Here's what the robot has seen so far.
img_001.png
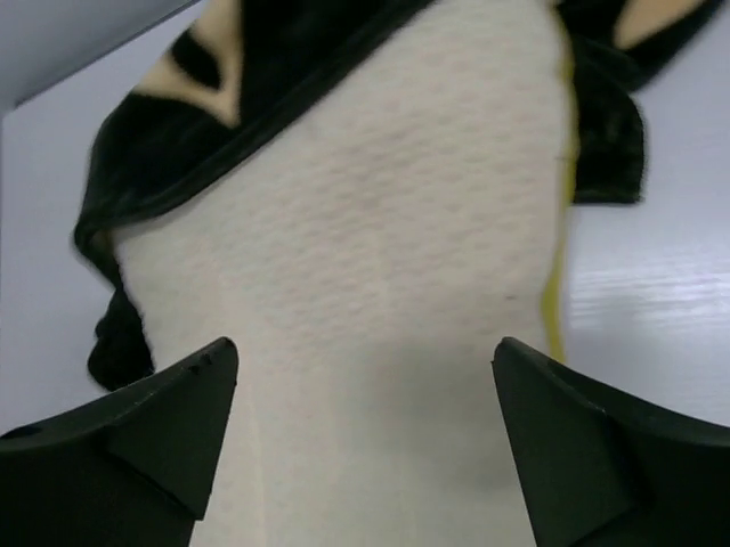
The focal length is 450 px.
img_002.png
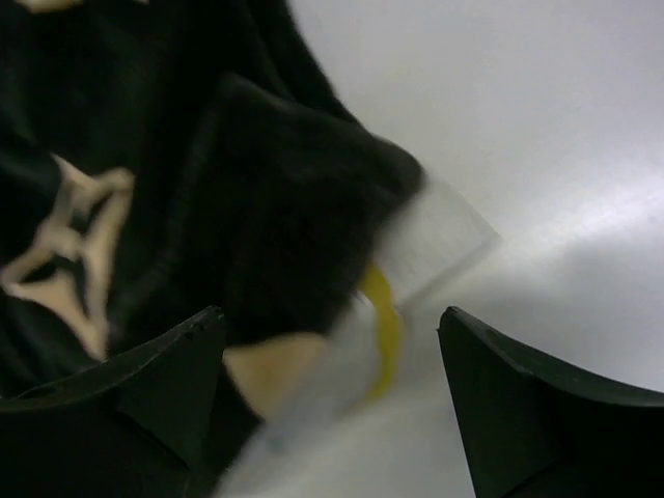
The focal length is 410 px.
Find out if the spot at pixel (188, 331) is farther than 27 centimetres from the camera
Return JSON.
{"estimate": false}

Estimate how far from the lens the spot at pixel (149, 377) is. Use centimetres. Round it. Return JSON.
{"estimate_cm": 9}

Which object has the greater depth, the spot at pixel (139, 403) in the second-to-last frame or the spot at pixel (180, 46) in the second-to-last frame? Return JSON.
{"estimate": "spot at pixel (180, 46) in the second-to-last frame"}

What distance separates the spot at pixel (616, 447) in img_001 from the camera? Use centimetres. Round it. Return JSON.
{"estimate_cm": 8}

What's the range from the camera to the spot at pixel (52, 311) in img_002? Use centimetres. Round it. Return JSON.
{"estimate_cm": 28}

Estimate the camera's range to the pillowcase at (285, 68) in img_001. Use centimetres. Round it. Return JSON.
{"estimate_cm": 26}

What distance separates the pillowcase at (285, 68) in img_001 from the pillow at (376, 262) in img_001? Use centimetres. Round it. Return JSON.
{"estimate_cm": 13}

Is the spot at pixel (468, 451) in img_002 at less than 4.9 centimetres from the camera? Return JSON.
{"estimate": false}

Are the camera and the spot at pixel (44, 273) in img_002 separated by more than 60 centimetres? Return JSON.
{"estimate": false}

